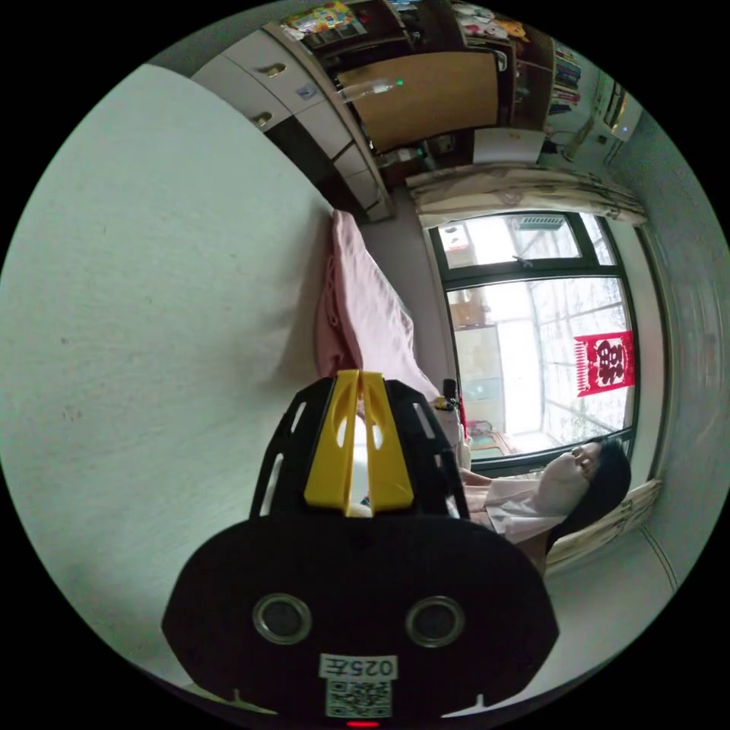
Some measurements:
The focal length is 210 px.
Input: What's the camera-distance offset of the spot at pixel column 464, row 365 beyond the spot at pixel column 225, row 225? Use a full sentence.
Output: Subtracting the depth of the spot at pixel column 225, row 225 from that of the spot at pixel column 464, row 365 gives 1.314 m.
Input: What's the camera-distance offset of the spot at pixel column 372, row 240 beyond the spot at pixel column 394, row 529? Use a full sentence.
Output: Subtracting the depth of the spot at pixel column 394, row 529 from that of the spot at pixel column 372, row 240 gives 1.100 m.
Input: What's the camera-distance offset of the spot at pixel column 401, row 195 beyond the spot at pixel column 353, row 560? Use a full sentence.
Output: Subtracting the depth of the spot at pixel column 353, row 560 from that of the spot at pixel column 401, row 195 gives 1.001 m.
